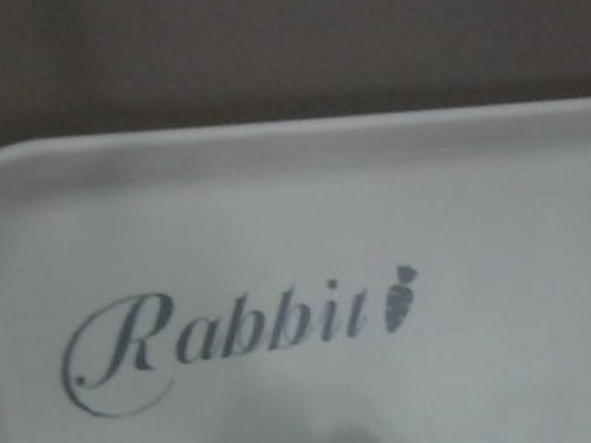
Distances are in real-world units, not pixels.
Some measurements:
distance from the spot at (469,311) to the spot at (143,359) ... 92 millimeters
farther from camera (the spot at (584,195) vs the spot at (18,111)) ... the spot at (584,195)
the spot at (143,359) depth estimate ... 209 millimeters
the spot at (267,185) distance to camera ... 216 millimeters
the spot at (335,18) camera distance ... 221 millimeters
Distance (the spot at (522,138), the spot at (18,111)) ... 136 millimeters
